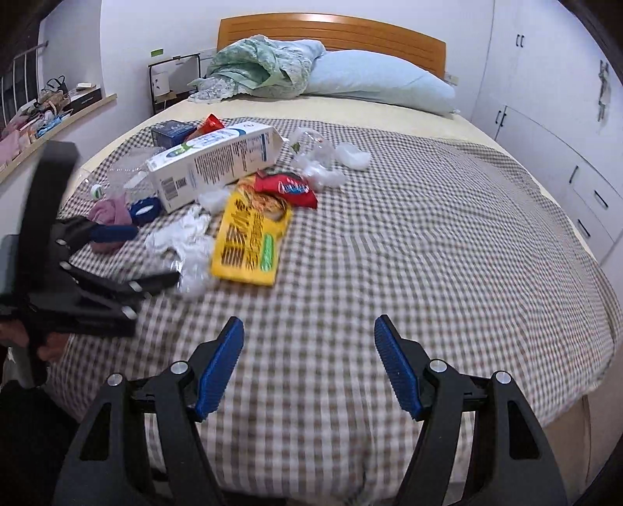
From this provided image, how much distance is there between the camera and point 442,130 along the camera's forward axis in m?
0.768

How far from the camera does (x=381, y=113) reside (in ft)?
2.691

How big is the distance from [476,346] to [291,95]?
1.102 m

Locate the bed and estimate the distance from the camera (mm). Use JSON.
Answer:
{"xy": [428, 218], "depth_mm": 340}

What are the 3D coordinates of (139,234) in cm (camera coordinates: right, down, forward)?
(-23.3, -3.4, 26.5)

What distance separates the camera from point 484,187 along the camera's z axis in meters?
0.460

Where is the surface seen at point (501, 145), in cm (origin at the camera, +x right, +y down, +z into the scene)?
(147.7, -87.9, 124.9)

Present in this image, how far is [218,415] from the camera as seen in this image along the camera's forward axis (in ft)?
0.476

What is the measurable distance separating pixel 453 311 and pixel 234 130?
386 millimetres

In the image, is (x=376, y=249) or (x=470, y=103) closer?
(x=376, y=249)

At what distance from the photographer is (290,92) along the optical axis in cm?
86.3

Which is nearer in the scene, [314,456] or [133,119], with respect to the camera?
[314,456]

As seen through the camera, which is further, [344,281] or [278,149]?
[278,149]

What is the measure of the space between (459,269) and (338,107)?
834 mm

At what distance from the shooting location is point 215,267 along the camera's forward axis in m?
0.209

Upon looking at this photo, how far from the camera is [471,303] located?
0.775 ft

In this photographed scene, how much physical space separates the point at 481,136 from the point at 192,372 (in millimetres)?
1402

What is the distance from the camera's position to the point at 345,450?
0.135 m
